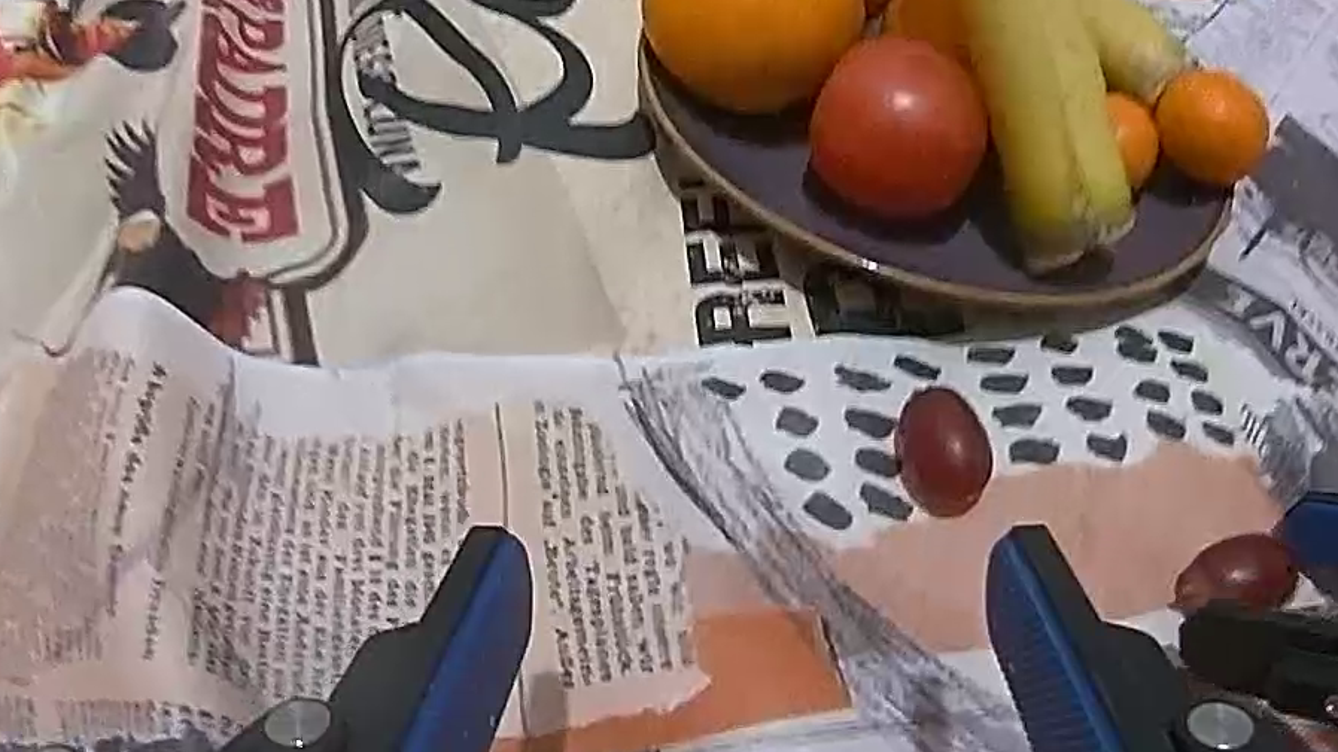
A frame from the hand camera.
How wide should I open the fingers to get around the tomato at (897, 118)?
0.044m

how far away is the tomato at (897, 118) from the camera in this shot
0.225m

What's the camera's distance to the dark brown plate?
0.262m

